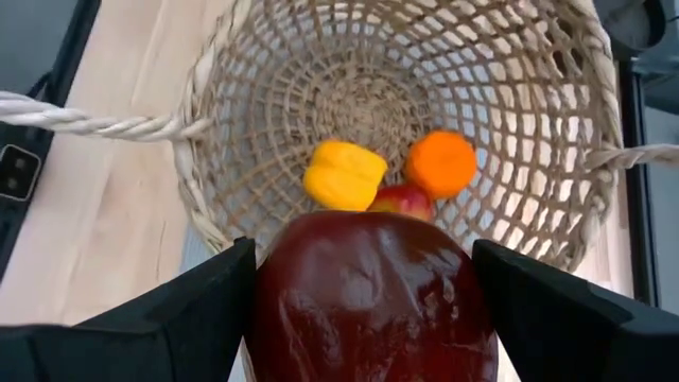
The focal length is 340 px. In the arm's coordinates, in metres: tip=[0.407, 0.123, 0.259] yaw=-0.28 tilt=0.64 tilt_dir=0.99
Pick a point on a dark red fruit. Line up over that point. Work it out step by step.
Dark red fruit: at (371, 302)
Going straight down, the gripper lands at: (370, 252)
Error right in the picture ≈ -0.007 m
Error up in the picture ≈ -0.013 m
Picture right, in the arm's axes = (cos(yaw), sin(yaw)) = (cos(-0.28), sin(-0.28)) = (0.961, -0.276)
Picture up, in the arm's axes = (-sin(yaw), cos(yaw)) = (0.276, 0.961)
Move = error right × picture right + error up × picture up = -0.007 × (0.961, -0.276) + (-0.013) × (0.276, 0.961) = (-0.010, -0.011) m
Target = tip + move = (0.407, 0.123) + (-0.010, -0.011) = (0.397, 0.112) m
Distance to move = √((-0.010)² + (-0.011)²) = 0.015 m
Lined up before moving (within 0.02 m)? 0.015 < 0.02, so yes
